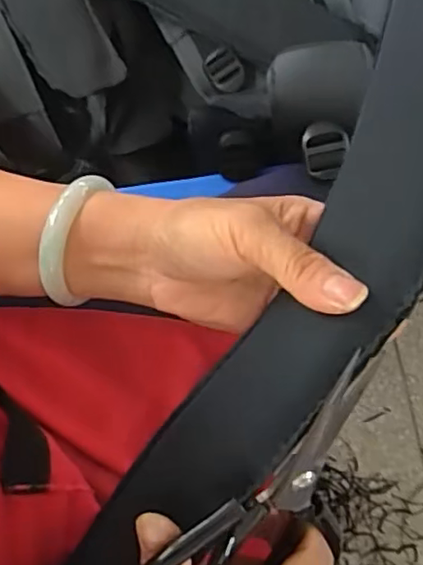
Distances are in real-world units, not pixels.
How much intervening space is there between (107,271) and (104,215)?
0.094 ft

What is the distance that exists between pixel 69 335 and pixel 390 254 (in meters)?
0.219

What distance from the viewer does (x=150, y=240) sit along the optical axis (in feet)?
0.956

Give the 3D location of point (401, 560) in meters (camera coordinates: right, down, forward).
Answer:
(0.245, 0.357, 0.761)

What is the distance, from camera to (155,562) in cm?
25.7

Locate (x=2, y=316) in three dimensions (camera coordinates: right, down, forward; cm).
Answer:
(-13.1, 2.2, 39.7)

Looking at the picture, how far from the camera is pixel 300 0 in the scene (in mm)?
519

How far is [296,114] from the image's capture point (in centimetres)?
41.2

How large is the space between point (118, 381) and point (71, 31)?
297 millimetres

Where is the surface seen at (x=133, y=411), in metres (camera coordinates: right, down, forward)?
(-0.047, 0.079, 0.377)

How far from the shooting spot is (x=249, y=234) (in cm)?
26.5

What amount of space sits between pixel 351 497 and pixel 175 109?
540 millimetres

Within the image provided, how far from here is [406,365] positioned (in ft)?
2.743

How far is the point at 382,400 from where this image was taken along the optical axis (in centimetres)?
82.1

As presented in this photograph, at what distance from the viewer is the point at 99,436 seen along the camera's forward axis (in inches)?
14.67

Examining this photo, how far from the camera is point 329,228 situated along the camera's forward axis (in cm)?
27.9

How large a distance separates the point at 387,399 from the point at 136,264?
611 millimetres
